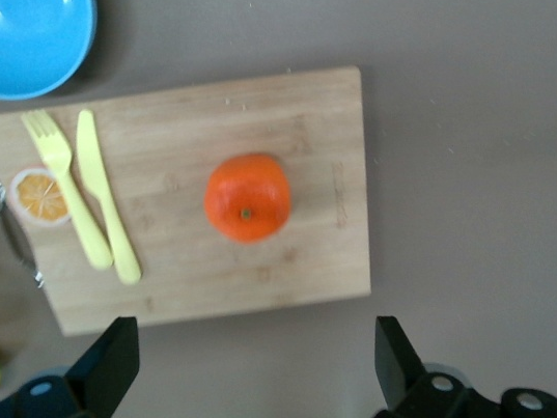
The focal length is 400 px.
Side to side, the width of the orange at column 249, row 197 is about 6.9 cm.
